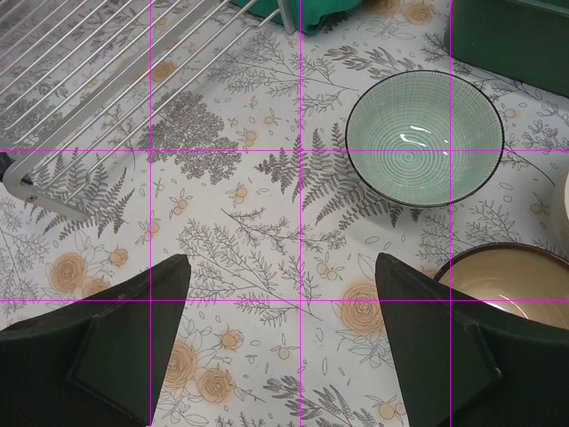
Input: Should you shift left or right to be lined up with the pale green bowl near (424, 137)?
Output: Right.
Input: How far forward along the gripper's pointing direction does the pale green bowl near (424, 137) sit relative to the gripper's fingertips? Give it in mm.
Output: 163 mm.
